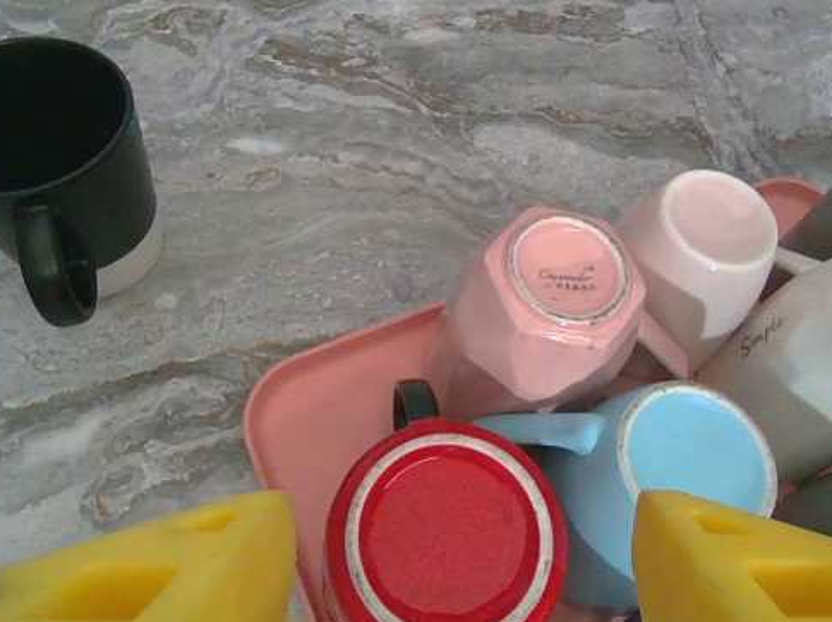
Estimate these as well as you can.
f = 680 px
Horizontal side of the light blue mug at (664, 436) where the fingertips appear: left
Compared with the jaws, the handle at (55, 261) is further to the left in the image.
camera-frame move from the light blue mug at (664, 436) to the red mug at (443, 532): 7.6cm to the left, 3.0cm down and 0.8cm back
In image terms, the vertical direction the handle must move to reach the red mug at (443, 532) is down.
